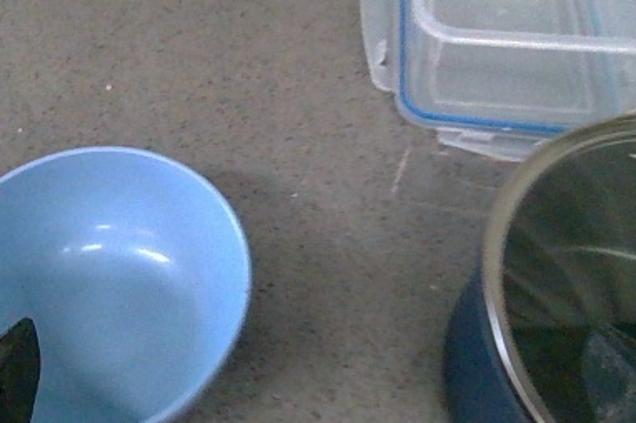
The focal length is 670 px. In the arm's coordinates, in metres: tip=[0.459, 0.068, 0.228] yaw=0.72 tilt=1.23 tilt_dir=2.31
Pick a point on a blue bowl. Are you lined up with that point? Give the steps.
Blue bowl: at (114, 247)
Spot straight below the gripper: below the picture
Gap right in the picture ≈ -0.079 m
Gap up in the picture ≈ 0.141 m
Picture right, in the arm's axes = (cos(yaw), sin(yaw)) = (cos(0.72), sin(0.72)) = (0.752, 0.659)
Picture up, in the arm's axes = (-sin(yaw), cos(yaw)) = (-0.659, 0.752)
Move = gap right × picture right + gap up × picture up = -0.079 × (0.752, 0.659) + 0.141 × (-0.659, 0.752) = (-0.152, 0.054) m
New position = tip + move = (0.459, 0.068) + (-0.152, 0.054) = (0.307, 0.122) m
Length of the move = √((-0.152)² + 0.054²) = 0.161 m
Lined up (within 0.02 m)? 0.161 ≥ 0.02, so no
